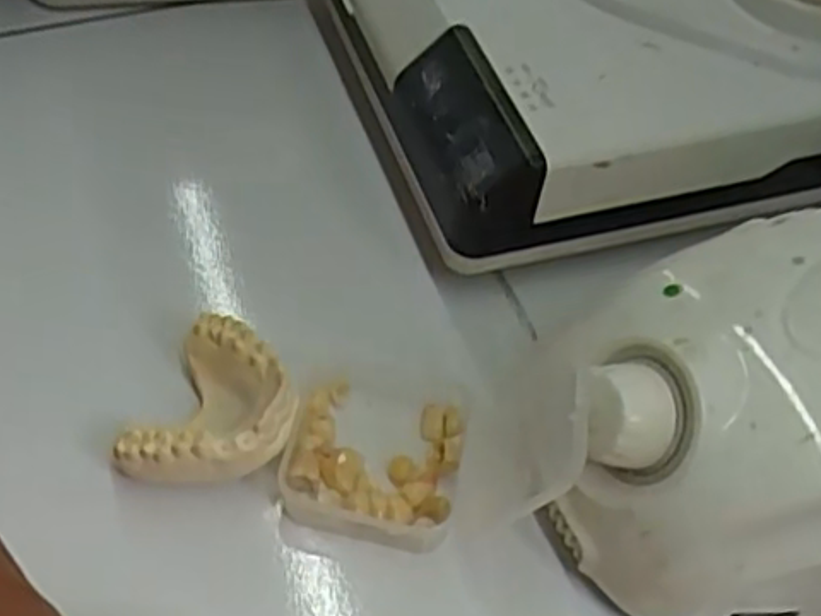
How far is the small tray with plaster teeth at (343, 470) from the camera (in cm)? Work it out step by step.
Edge pixels: (277, 465), (452, 504)
True span ≈ 5.8 cm
Span in the image = √((452 - 277)² + (504 - 465)²) = 179 px
Focal length ≈ 970 px
Distance = focal length × true span / span in the image = 970 × 5.8 / 179 = 31.4 cm
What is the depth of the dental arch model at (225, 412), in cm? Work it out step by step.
Edge pixels: (247, 323), (142, 482)
True span ≈ 6.0 cm
Span in the image = √((247 - 142)² + (482 - 323)²) = 191 px
Distance = focal length × true span / span in the image = 970 × 6.0 / 191 = 30.5 cm
